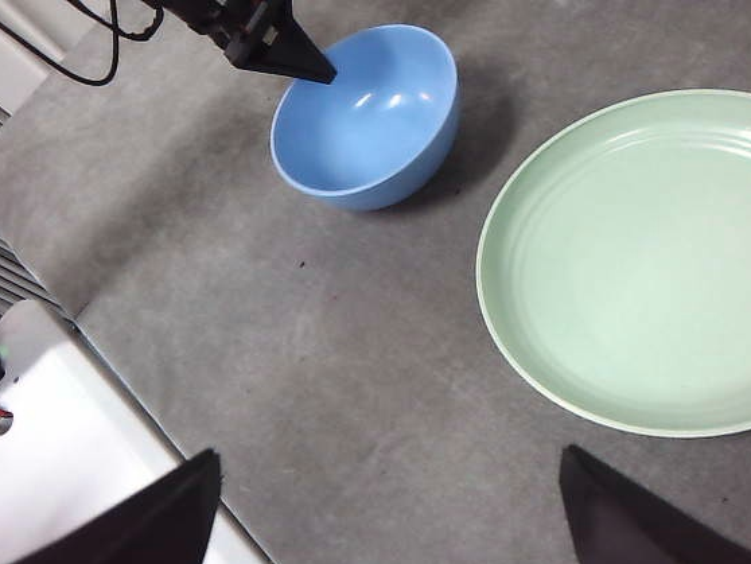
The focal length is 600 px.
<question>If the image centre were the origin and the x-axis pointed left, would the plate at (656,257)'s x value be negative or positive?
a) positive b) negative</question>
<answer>b</answer>
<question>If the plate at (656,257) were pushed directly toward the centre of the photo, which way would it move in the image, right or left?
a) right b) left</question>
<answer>b</answer>
